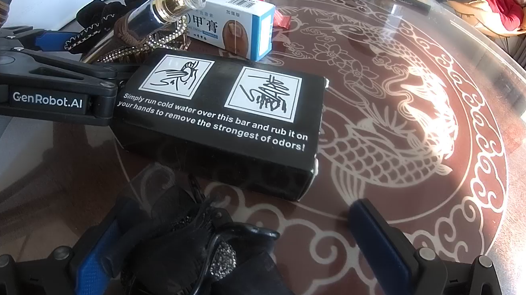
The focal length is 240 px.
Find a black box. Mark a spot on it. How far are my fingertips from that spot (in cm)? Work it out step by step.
Where the fingertips would meet: pixel (245, 191), depth ≈ 12.9 cm
Black box: pixel (221, 119), depth ≈ 9.7 cm
Ahead = object depth - fingertip depth = 9.7 - 12.9 = -3.2 cm
Right of the fingertips ≈ -1.0 cm
Down from the fingertips ≈ -3.8 cm
Total distance = sqrt(ahead^2 + right^2 + down^2) = sqrt((-3.2)^2 + (-1.0)^2 + (-3.8)^2) = 5.1 cm
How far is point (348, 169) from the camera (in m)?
0.123
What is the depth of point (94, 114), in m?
0.087
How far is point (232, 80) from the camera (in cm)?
10.8
